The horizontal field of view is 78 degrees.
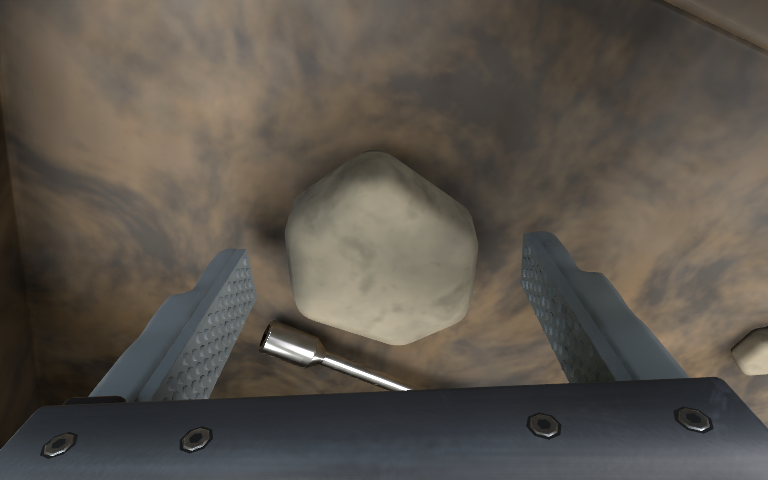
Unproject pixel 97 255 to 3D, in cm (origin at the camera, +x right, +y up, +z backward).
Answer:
(-11.4, -0.6, -18.8)

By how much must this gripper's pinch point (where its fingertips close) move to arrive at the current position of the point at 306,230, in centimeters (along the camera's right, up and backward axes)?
(-2.4, 1.2, 2.0)

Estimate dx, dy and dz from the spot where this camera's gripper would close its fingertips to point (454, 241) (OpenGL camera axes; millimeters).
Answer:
(21, 8, 17)

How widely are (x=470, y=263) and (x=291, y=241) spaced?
0.057m

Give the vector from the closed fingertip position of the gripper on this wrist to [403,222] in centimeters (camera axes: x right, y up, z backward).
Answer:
(0.5, 1.4, 2.4)

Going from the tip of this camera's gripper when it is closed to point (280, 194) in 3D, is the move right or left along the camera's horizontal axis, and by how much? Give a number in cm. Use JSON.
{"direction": "left", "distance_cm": 3.8}

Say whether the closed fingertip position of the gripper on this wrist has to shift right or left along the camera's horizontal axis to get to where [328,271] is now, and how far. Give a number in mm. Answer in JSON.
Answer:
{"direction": "left", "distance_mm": 18}

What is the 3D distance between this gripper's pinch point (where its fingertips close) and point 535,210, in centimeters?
6.0

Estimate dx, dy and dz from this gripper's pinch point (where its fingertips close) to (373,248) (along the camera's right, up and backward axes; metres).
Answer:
(-0.004, 0.006, 0.019)

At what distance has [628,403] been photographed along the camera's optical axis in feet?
0.229

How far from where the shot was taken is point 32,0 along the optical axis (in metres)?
0.130

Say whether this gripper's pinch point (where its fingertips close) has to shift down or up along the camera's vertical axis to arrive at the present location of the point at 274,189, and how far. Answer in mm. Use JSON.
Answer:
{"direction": "up", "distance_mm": 27}

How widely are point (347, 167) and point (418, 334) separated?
2.61 inches

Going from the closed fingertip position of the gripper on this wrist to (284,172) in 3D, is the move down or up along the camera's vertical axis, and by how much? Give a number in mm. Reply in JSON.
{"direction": "up", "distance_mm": 32}

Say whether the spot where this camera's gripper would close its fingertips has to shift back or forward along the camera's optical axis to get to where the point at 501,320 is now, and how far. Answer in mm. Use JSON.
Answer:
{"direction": "forward", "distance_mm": 49}

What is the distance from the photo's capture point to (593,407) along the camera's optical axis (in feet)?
0.228

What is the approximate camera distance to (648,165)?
0.163 meters

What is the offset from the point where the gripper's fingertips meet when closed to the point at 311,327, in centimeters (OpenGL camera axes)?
(-3.4, -3.1, -5.2)

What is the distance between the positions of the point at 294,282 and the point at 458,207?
0.060 metres

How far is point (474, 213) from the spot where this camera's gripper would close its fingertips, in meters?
0.040
